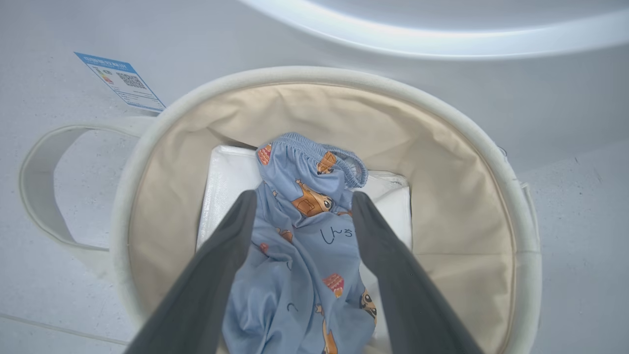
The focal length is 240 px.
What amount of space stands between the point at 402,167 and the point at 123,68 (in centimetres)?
35.8

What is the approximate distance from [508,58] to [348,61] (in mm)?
119

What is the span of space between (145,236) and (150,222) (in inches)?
0.46

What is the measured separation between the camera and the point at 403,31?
0.598 feet

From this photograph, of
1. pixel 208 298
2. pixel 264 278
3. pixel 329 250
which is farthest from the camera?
pixel 329 250

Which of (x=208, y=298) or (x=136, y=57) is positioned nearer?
(x=208, y=298)

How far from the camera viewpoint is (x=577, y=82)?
17.5 cm

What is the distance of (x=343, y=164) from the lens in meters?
0.286

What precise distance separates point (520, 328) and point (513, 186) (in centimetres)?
10.4

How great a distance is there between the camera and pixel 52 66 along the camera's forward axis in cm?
41.4

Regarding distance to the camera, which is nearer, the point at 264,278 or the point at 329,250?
the point at 264,278

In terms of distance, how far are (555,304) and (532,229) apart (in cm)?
37.8

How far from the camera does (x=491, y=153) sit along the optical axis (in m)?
0.199

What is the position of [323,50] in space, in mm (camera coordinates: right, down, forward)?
(8, -104, 196)

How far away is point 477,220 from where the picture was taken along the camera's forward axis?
22.0 cm

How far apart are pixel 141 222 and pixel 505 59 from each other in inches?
11.66

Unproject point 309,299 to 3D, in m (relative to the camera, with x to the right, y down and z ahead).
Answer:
(-0.004, 0.085, 0.168)

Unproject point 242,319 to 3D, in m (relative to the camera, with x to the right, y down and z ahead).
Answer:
(-0.048, 0.095, 0.161)

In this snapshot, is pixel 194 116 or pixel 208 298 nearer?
pixel 208 298

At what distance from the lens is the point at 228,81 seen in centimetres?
20.6

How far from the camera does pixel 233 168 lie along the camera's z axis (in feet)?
0.905

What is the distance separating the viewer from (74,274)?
33.2 cm

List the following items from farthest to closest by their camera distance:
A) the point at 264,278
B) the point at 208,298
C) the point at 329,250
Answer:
the point at 329,250 → the point at 264,278 → the point at 208,298
